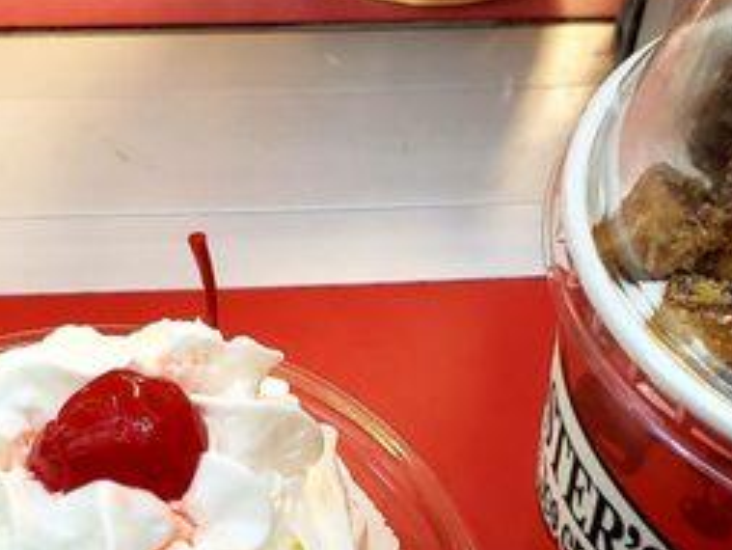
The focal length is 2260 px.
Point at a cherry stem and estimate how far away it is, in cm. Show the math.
Position in the image: (206, 279)
Edges: (198, 233), (218, 328)
Size in pixels = sqrt((218 - 198)**2 + (328 - 233)**2) = 97 px
True size ~ 1.5 cm
Depth = focal length * true size / size in pixels = 2260 * 1.5 / 97 = 34.9 cm
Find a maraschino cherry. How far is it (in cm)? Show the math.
Position in the image: (128, 424)
Edges: (70, 490), (218, 282)
Size in pixels = sqrt((218 - 70)**2 + (490 - 282)**2) = 255 px
True size ~ 3.3 cm
Depth = focal length * true size / size in pixels = 2260 * 3.3 / 255 = 29.2 cm
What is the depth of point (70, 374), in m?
0.30
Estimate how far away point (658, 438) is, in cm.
25.3
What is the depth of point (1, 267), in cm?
42.1
